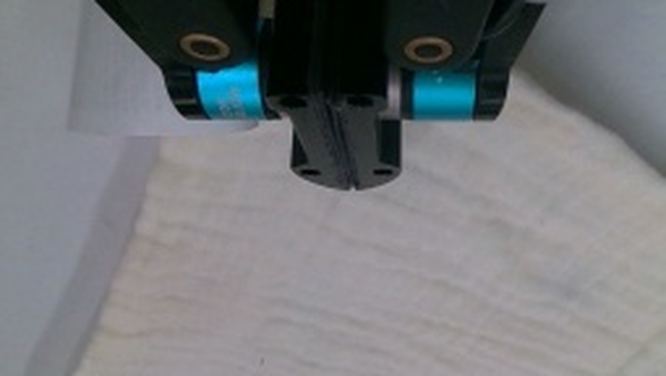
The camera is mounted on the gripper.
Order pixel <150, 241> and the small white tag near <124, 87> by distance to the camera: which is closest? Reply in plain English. Should be the small white tag near <124, 87>.
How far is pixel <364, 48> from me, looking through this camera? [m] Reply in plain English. It's about 0.079m away.
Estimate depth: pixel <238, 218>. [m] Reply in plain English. It's 0.176m away.
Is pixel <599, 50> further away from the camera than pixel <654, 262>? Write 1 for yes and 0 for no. 0
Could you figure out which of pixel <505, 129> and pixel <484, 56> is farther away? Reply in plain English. Probably pixel <505, 129>.
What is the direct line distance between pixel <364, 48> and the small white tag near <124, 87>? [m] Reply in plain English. Roughly 0.060m in a straight line.
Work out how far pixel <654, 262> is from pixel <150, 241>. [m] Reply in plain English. That's roughly 0.155m.
